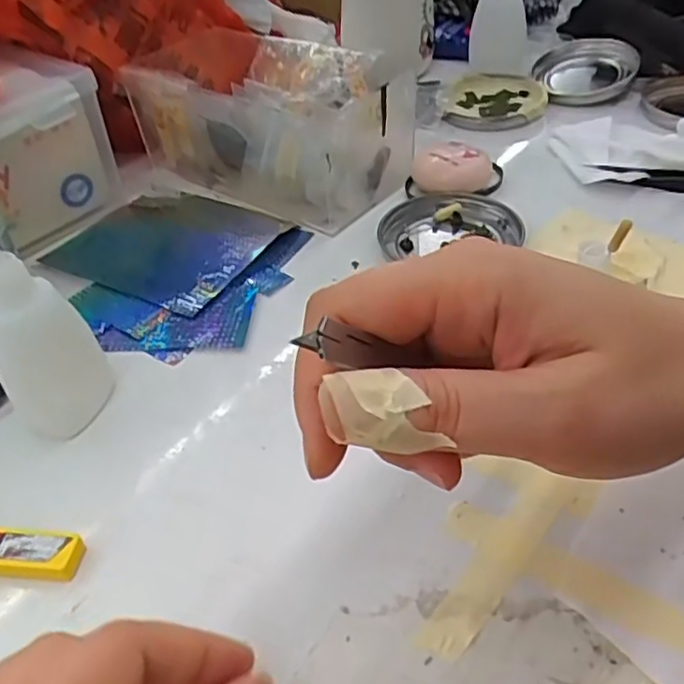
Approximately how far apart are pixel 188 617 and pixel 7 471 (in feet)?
0.35

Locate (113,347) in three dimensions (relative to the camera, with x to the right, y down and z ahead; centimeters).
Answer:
(-11.5, 0.3, 33.3)

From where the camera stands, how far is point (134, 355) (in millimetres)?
326

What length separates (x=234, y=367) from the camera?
12.31 inches

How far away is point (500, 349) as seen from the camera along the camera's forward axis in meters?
0.17

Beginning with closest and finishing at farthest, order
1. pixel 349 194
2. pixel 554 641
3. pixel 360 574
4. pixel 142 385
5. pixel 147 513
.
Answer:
1. pixel 554 641
2. pixel 360 574
3. pixel 147 513
4. pixel 142 385
5. pixel 349 194

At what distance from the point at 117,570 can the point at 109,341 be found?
131 mm

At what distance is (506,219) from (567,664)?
247mm

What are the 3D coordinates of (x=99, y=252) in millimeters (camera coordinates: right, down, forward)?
(-146, -54, 399)

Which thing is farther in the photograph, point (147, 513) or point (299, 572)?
point (147, 513)

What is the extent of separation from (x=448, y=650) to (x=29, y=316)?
205 millimetres

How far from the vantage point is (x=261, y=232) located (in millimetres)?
387

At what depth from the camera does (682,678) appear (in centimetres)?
19.7

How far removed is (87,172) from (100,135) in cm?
2.5

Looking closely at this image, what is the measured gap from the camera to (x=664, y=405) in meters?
0.16

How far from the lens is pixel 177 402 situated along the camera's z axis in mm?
301

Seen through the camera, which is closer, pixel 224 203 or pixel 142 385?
pixel 142 385

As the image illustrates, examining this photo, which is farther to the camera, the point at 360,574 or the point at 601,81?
the point at 601,81

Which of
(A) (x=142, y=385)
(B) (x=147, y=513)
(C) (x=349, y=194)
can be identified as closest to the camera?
(B) (x=147, y=513)

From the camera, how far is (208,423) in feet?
0.94

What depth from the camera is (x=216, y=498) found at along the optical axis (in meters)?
0.26

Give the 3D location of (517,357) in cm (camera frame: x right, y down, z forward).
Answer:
(4.5, 0.4, 16.8)
